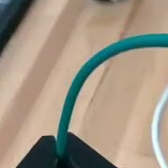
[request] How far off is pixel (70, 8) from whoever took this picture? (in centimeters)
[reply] 43.1 centimeters
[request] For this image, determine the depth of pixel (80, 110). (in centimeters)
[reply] 33.1 centimeters
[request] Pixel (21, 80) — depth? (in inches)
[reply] 14.9 inches
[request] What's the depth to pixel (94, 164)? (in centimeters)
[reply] 8.3 centimeters
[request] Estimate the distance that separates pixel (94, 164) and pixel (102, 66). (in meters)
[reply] 0.275 meters
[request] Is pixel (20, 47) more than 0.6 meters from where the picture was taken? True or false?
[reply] False
